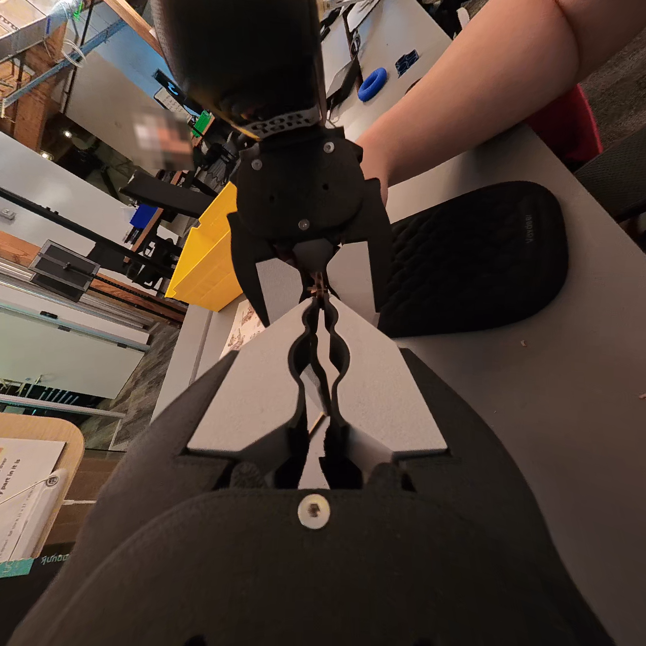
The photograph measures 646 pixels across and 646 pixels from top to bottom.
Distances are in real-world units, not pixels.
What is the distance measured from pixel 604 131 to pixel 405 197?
1.139 m

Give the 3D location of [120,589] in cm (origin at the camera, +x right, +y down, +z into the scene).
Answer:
(-3.1, 4.1, 4.1)

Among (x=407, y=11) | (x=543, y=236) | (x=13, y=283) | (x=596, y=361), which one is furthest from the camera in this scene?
(x=13, y=283)

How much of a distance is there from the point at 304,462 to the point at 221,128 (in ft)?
15.098

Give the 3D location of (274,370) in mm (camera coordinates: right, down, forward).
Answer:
(-16, 15, 87)

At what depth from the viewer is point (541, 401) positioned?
15.9cm

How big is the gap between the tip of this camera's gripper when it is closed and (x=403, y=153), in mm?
170

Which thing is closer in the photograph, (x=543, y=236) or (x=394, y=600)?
(x=394, y=600)

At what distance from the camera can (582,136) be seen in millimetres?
667

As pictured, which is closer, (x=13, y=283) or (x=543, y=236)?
(x=543, y=236)

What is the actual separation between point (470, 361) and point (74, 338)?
457.4 centimetres

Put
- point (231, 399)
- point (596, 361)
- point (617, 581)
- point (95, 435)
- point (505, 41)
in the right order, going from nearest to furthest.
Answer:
point (231, 399) → point (617, 581) → point (596, 361) → point (505, 41) → point (95, 435)

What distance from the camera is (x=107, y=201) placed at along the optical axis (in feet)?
15.707

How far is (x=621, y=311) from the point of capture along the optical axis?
0.152 m

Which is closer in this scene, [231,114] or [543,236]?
[231,114]

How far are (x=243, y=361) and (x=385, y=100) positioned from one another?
61.9cm

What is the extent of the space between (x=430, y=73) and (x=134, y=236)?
8.640 feet

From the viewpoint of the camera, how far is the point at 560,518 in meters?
0.136

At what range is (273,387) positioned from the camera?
0.265ft

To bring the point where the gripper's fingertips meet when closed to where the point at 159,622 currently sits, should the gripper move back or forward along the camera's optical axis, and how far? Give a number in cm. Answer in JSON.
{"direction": "back", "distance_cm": 11.4}

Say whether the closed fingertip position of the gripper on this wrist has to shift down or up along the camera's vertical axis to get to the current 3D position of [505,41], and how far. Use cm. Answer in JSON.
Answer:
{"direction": "up", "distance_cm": 19.5}

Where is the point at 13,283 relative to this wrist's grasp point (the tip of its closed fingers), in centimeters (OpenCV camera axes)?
(-386.1, -48.3, 322.6)

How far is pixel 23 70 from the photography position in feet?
13.458

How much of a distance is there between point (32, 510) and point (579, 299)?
1.880 ft

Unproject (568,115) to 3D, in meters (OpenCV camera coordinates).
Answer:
(0.598, -0.506, 0.660)

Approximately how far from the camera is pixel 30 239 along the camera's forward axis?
3780 mm

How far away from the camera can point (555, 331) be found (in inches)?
6.64
